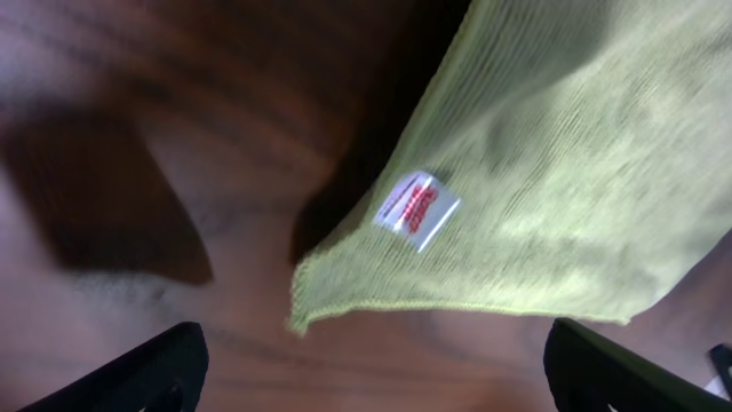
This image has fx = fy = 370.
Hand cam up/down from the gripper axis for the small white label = up
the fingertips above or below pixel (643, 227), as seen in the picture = below
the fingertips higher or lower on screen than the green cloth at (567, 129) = lower
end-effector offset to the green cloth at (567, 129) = right 7.7 centimetres, up 3.6 centimetres and forward 7.0 centimetres
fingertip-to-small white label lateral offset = right 1.7 centimetres
